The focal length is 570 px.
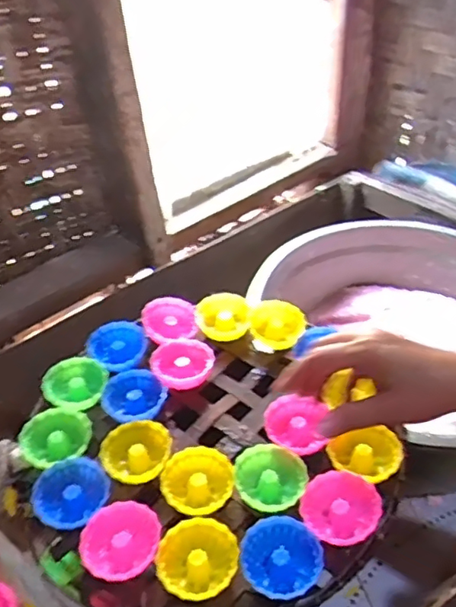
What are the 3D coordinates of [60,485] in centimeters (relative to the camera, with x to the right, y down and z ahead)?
(-14.5, 15.8, 48.7)

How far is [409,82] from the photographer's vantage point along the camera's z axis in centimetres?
99.0

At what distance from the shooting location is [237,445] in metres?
0.539

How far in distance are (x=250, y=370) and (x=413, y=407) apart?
0.247m

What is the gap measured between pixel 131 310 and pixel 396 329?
0.416 meters

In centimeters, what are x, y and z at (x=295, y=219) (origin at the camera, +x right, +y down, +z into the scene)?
(11.1, -13.8, 93.7)

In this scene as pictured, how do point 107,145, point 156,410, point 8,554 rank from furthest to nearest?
point 107,145 > point 156,410 > point 8,554

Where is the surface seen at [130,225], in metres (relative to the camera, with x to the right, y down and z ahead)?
(-0.157, -0.125, 0.914)

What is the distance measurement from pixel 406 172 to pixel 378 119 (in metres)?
0.113

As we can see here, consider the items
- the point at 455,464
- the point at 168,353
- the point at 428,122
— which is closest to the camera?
the point at 168,353

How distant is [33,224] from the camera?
853 millimetres

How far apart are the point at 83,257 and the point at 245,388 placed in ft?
1.419

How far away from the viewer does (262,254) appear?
3.094ft

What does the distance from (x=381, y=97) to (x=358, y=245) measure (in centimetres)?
32.7

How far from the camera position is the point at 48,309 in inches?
35.67

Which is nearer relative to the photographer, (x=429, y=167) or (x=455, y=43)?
(x=455, y=43)

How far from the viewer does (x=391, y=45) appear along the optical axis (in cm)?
95.4

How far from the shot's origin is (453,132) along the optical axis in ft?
3.371

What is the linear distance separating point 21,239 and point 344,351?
1.992 feet

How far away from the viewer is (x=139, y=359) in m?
0.606

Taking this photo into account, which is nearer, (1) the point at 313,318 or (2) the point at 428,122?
(1) the point at 313,318

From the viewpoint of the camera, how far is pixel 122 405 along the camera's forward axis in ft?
1.843
